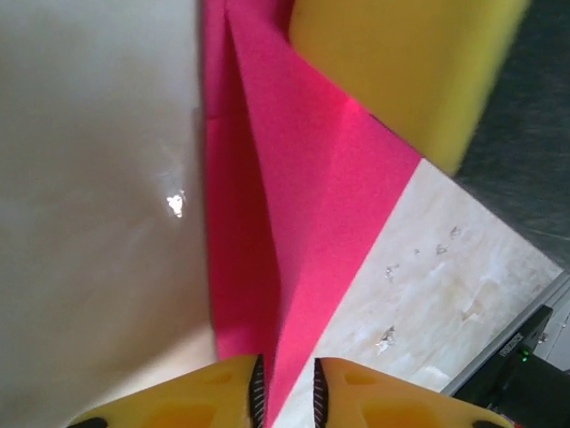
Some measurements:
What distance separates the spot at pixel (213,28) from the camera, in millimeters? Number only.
73

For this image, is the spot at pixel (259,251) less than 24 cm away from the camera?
Yes

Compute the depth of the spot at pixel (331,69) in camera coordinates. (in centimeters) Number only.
7.1

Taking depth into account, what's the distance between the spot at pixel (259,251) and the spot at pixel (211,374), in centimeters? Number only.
3.1

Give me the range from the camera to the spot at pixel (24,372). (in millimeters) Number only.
75

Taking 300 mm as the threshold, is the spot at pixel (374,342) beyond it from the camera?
No

